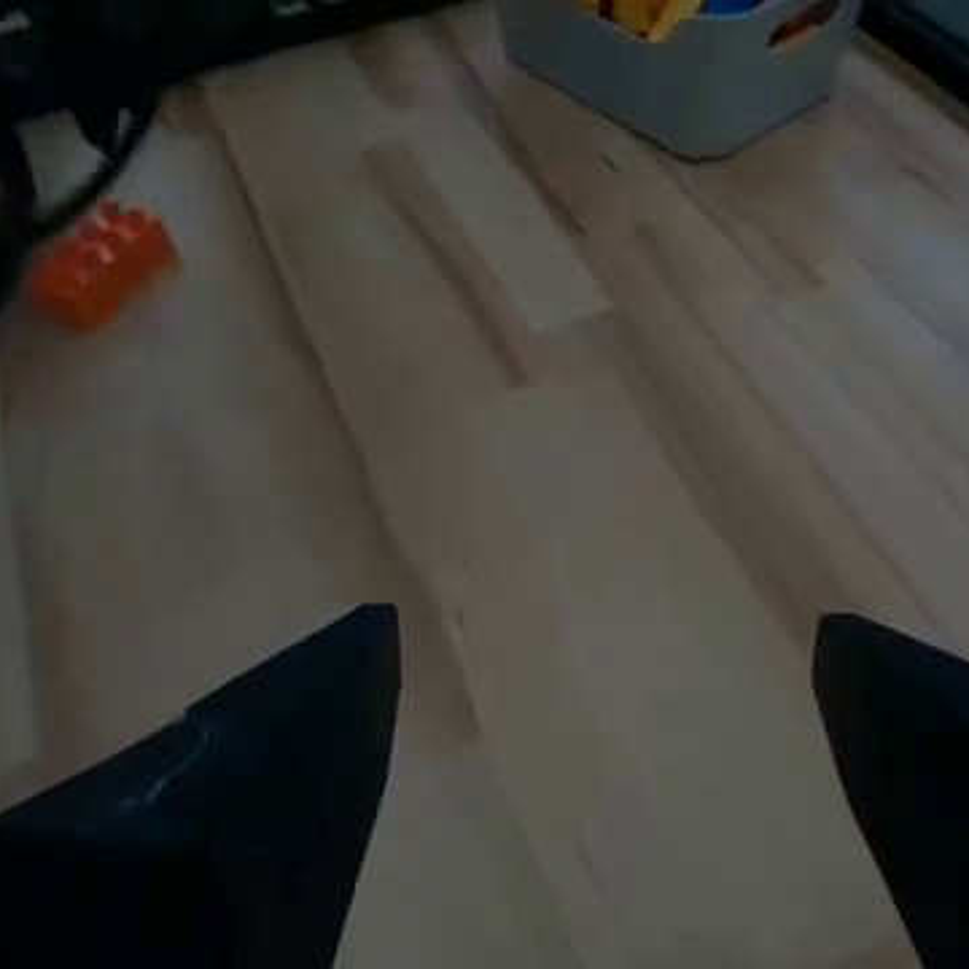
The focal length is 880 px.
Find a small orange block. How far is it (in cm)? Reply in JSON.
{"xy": [100, 265], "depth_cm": 41.5}
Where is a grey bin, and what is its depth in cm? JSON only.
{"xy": [703, 90], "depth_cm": 43.3}
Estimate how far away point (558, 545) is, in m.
0.334
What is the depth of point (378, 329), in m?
0.406
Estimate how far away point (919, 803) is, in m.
0.083
